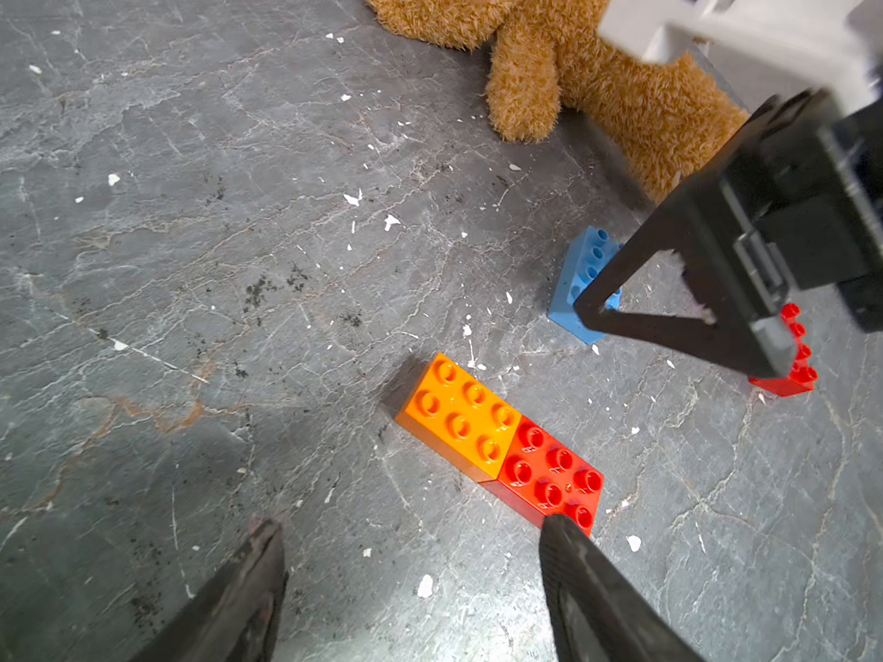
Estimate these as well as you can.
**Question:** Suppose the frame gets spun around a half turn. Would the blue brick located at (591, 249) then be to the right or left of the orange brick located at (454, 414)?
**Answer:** left

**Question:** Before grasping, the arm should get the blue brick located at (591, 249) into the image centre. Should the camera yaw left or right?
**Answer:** right

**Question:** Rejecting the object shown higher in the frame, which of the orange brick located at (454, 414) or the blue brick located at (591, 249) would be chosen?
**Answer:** the orange brick

